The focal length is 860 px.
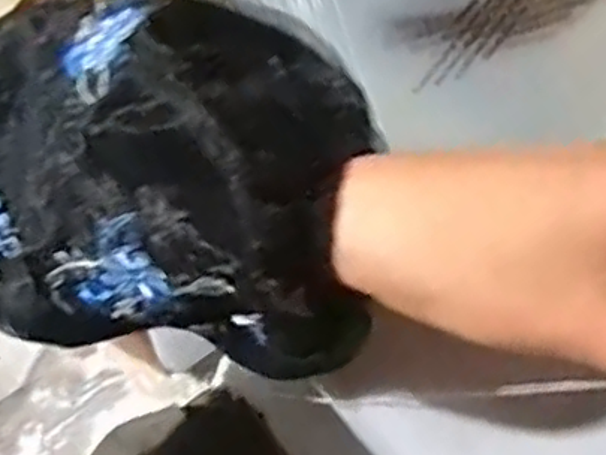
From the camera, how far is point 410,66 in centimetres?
43.3

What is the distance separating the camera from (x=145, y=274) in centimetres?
24.6

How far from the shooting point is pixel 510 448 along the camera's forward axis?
1.230 ft

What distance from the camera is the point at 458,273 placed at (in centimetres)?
21.1

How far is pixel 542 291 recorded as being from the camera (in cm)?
20.7

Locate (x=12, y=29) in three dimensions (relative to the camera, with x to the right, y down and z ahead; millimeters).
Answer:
(-86, -60, 265)

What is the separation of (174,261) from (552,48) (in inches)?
10.86

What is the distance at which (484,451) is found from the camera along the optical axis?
378mm

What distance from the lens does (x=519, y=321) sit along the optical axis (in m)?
0.209

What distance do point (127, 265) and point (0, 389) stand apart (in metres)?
0.921

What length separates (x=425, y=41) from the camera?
44.3cm

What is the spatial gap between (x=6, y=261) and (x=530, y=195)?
156 mm

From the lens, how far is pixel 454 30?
0.444 metres

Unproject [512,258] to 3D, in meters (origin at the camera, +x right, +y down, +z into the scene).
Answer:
(0.052, 0.008, 0.208)

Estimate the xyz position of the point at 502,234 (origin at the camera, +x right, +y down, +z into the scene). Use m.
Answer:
(0.050, 0.002, 0.210)

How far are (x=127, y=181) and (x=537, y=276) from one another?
0.360 feet

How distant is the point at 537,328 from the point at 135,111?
0.117 metres
